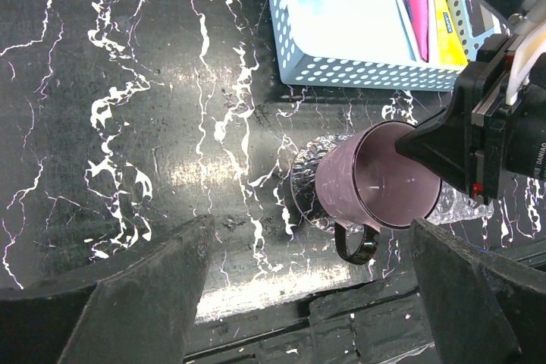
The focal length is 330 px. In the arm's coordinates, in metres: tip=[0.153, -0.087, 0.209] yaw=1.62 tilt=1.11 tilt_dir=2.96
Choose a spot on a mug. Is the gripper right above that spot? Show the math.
Mug: at (340, 182)
Going straight down, the gripper lands at: (229, 235)
Offset right in the picture ≈ 0.069 m
Offset up in the picture ≈ 0.043 m
Picture right, in the arm's axes = (cos(yaw), sin(yaw)) = (cos(1.62), sin(1.62)) = (-0.049, 0.999)
Picture up, in the arm's axes = (-sin(yaw), cos(yaw)) = (-0.999, -0.049)
Move = offset right × picture right + offset up × picture up = 0.069 × (-0.049, 0.999) + 0.043 × (-0.999, -0.049) = (-0.046, 0.067) m
Goal = tip + move = (0.153, -0.087) + (-0.046, 0.067) = (0.107, -0.020) m
Length of the move = √((-0.046)² + 0.067²) = 0.081 m
Lined up (within 0.02 m)? 0.081 ≥ 0.02, so no
